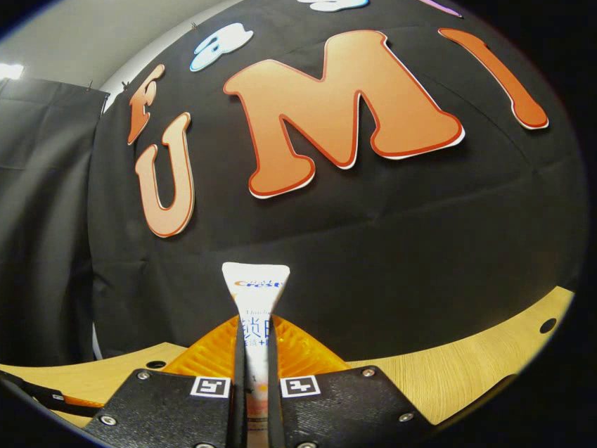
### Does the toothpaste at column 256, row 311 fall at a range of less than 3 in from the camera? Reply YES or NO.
NO

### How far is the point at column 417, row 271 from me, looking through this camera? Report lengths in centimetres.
Roughly 28.2 cm

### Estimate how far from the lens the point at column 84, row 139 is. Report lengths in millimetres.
Roughly 554 mm

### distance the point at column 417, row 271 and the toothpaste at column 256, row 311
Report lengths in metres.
Roughly 0.247 m

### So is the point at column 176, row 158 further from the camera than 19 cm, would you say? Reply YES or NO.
YES

